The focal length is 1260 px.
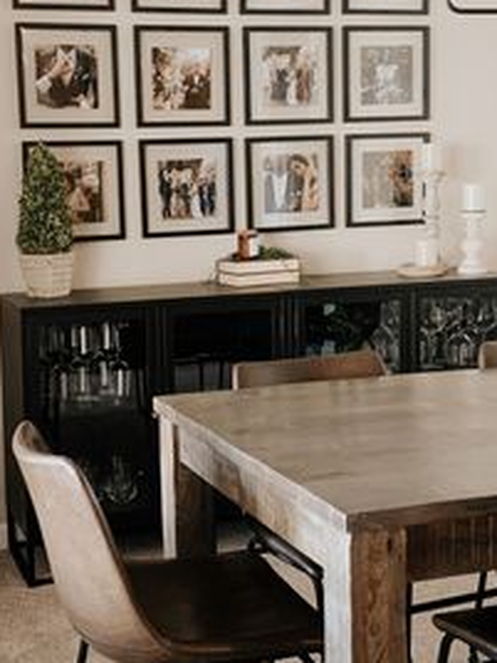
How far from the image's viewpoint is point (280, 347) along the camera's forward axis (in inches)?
169

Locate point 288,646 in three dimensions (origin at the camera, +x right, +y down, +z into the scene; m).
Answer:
(0.07, 0.56, 2.23)

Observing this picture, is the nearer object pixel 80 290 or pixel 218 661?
pixel 218 661

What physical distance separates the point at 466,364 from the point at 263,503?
98.0 inches

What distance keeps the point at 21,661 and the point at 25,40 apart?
80.7 inches

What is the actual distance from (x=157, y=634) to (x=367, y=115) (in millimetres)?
2977

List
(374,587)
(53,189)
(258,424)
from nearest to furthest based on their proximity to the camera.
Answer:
1. (374,587)
2. (258,424)
3. (53,189)

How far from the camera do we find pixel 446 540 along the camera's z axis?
2.01 m

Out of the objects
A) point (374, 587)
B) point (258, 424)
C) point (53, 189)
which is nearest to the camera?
point (374, 587)

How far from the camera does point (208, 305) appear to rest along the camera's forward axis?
4208 mm

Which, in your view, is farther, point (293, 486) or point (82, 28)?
point (82, 28)

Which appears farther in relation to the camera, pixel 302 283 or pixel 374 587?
pixel 302 283

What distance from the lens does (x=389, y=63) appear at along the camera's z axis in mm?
4727

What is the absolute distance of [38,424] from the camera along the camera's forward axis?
4014 millimetres

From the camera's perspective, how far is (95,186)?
4.38 m

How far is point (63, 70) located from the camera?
14.0ft

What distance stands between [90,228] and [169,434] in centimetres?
178

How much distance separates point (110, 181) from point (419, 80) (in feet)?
4.16

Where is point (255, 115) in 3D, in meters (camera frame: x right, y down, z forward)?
(0.03, -0.79, 4.57)

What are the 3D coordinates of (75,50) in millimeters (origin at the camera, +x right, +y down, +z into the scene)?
(-595, -964, 4294)

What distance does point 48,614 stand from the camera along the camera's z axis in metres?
3.79

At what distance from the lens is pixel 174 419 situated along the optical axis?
267 centimetres

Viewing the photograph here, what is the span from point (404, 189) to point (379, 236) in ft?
0.67
